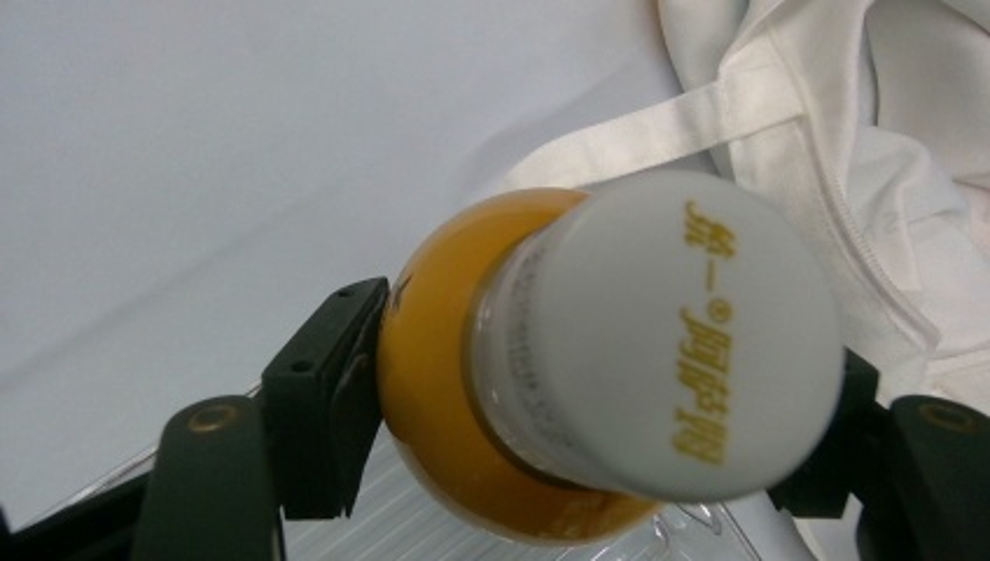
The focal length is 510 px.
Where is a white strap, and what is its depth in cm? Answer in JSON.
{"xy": [748, 101], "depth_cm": 19.4}
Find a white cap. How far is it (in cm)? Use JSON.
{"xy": [657, 347], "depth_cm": 4.7}
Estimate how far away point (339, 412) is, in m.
0.073
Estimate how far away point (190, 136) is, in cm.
21.2
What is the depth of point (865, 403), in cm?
7.1
